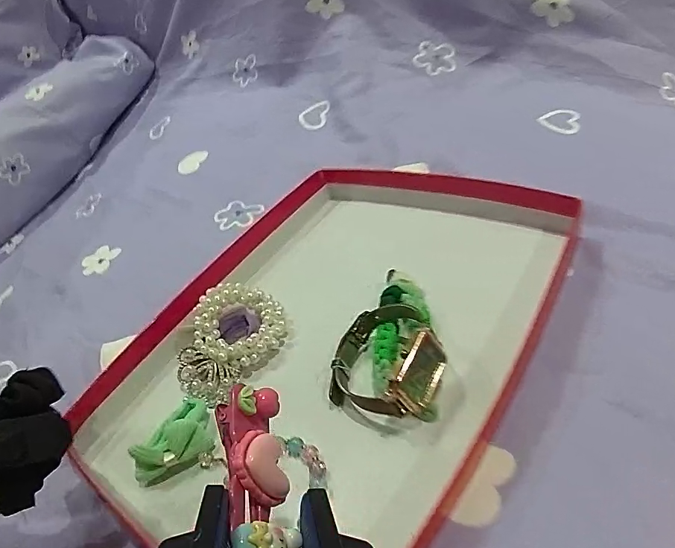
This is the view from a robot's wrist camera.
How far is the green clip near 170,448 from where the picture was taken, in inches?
Its depth is about 8.2 in.
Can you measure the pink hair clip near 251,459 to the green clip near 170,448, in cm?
Estimated: 11.8 cm.
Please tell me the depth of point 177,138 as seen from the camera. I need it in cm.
Approximately 53.7 cm.
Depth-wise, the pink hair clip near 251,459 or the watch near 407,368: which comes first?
The pink hair clip, I think.
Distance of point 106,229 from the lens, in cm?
The camera is 44.0 cm from point 106,229.
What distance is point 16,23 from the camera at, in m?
Its depth is about 0.626 m.
